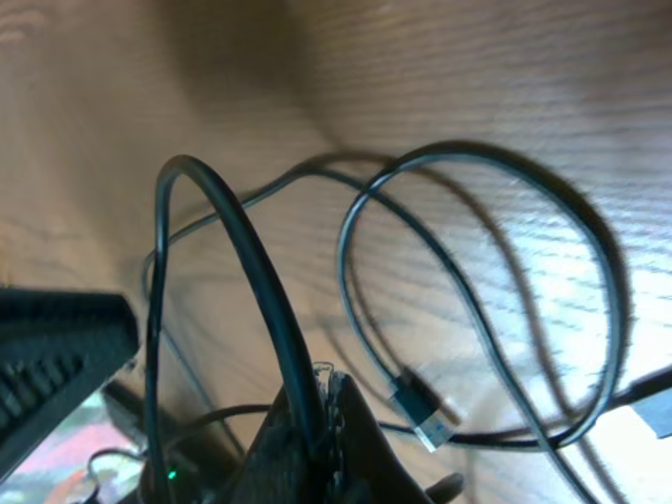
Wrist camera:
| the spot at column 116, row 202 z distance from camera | 361 millimetres |
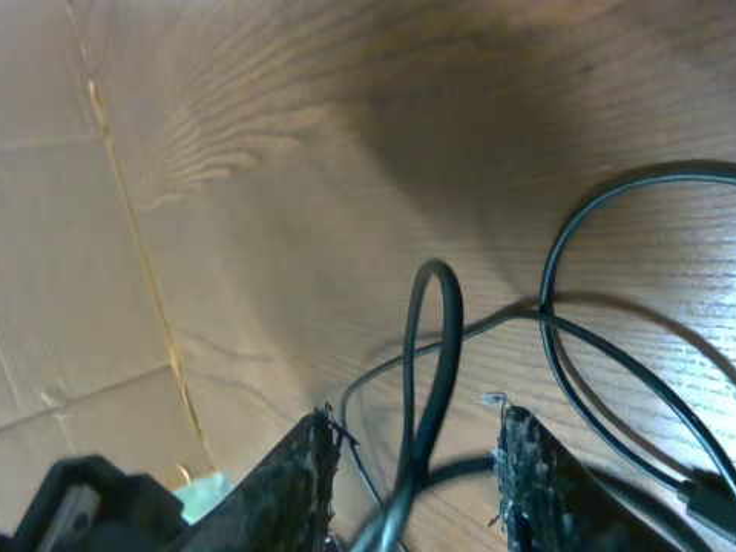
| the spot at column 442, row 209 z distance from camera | 249 millimetres |
